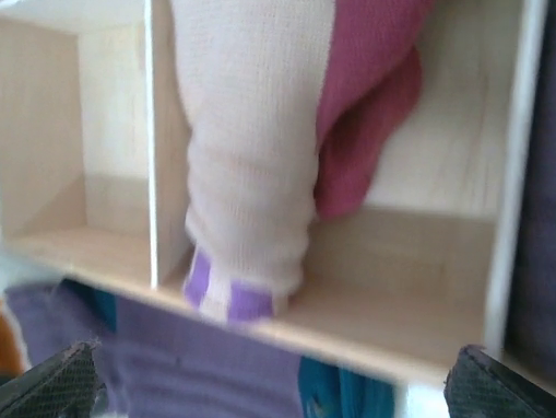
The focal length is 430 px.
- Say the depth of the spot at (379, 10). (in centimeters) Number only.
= 10.5
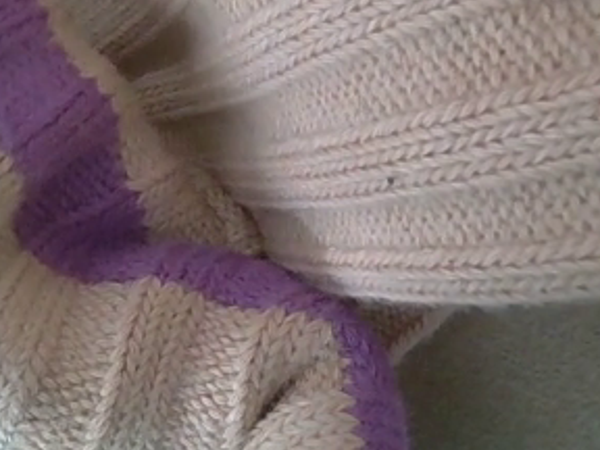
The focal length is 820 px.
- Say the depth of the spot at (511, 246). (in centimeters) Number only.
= 6.2
